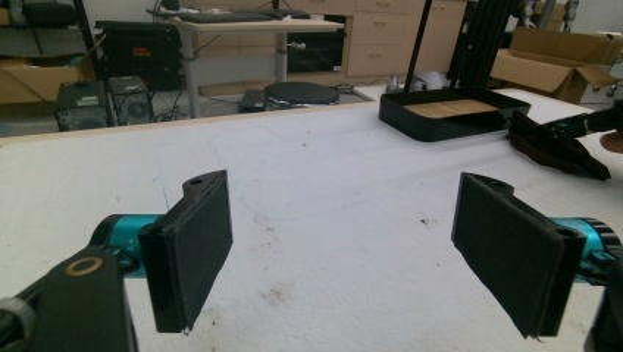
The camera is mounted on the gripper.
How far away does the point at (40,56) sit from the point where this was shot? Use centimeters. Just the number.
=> 231.1
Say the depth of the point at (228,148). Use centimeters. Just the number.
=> 34.5
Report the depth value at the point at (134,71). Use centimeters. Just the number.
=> 236.3
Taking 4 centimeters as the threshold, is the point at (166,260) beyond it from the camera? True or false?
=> True
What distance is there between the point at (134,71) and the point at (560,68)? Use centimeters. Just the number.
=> 271.1
